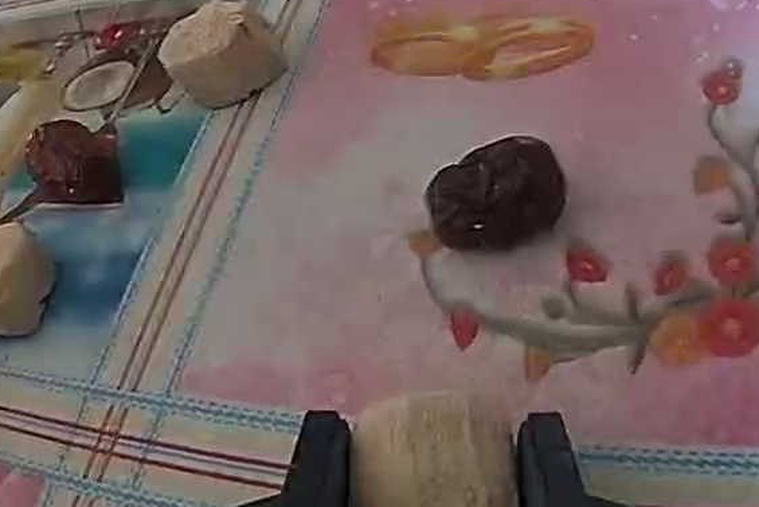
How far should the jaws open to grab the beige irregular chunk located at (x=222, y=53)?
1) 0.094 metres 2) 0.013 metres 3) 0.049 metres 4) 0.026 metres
4)
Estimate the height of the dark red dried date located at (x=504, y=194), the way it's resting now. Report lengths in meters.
0.016 metres
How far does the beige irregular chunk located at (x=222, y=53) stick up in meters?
0.018 metres
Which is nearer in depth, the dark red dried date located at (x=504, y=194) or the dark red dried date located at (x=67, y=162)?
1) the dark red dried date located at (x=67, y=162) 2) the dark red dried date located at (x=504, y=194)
2)
